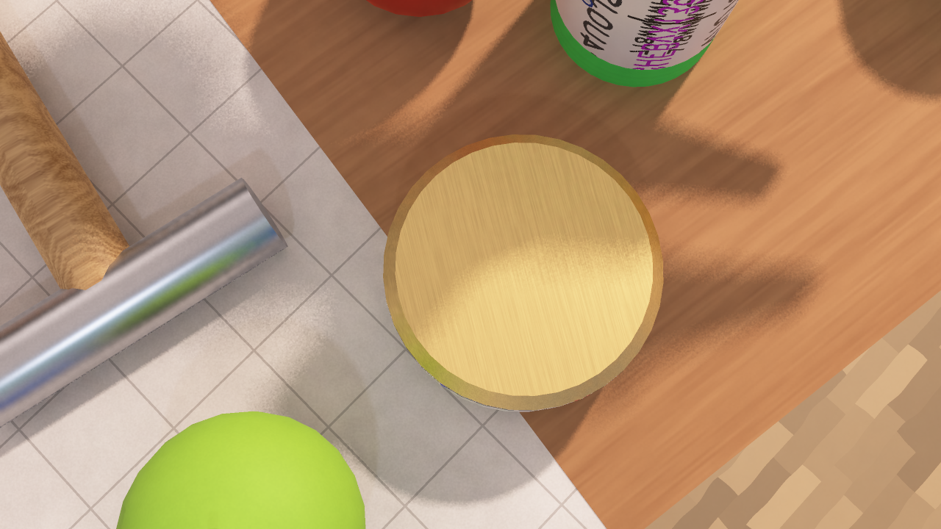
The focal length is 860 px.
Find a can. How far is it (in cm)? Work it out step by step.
Location: (523, 272)
Opposite edges: (391, 316), (655, 228)
Size in the image = sqrt((655 - 391)^2 + (316 - 228)^2) = 278 px
Physical size ≈ 8.4 cm
Depth = focal length * physical size / size in the image = 860 * 8.4 / 278 = 26.0 cm
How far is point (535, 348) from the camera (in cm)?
25.1
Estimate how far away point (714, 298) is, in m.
0.289
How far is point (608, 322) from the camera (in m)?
0.252
